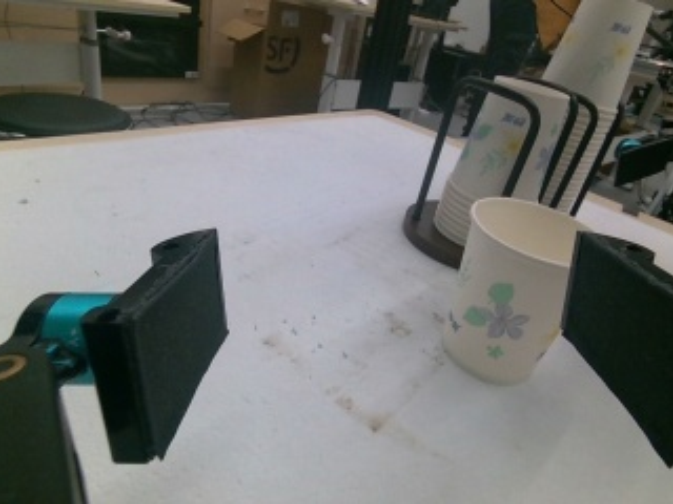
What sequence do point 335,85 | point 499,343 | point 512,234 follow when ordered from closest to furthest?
point 499,343 → point 512,234 → point 335,85

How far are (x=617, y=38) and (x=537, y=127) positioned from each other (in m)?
0.14

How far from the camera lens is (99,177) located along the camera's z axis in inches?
14.37

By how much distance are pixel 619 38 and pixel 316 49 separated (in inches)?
103.60

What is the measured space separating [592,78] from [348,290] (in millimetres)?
269

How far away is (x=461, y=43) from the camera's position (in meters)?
3.26

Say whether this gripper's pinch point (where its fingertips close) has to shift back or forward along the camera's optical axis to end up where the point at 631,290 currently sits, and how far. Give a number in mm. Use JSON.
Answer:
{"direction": "back", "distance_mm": 31}

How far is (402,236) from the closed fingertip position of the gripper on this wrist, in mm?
261

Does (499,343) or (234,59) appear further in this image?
(234,59)

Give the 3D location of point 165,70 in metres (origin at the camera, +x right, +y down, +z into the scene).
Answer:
(-1.015, -1.080, 2.736)

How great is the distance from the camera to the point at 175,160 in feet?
1.38

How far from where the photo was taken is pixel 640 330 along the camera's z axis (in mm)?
80

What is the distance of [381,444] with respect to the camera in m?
0.20

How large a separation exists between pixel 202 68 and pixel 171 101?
28.9cm

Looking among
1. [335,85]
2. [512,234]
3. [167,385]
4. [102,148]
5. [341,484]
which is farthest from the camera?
[335,85]

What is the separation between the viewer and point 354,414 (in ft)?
0.68

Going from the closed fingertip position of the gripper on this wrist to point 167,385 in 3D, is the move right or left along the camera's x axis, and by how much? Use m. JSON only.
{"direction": "left", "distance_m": 0.042}

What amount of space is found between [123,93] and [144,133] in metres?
2.52

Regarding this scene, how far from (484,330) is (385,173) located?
29.8 centimetres

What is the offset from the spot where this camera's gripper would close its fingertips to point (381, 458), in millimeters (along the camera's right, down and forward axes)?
(5, 79, 76)

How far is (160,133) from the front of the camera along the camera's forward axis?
47.2 centimetres

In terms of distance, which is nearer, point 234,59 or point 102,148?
point 102,148

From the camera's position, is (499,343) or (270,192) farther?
(270,192)

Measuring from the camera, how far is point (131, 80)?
2630 mm

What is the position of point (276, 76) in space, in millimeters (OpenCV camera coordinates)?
(-349, -1028, 2682)

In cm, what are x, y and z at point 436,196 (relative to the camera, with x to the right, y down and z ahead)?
(10.2, -5.7, 46.1)

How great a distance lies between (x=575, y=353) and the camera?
0.904 feet
